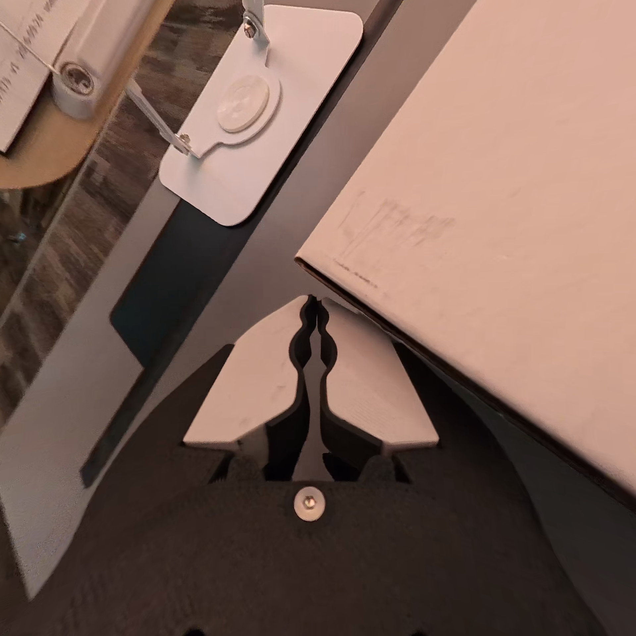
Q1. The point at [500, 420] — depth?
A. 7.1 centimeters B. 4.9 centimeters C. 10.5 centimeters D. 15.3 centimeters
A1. D. 15.3 centimeters

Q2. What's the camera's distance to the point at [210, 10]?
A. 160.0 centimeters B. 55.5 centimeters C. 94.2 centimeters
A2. A. 160.0 centimeters

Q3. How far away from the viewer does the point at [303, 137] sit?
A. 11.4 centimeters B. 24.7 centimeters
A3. B. 24.7 centimeters

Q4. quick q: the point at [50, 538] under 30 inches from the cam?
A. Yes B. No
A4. A. Yes

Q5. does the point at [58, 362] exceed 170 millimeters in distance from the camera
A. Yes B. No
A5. A. Yes

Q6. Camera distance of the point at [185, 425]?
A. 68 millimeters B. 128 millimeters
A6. A. 68 millimeters

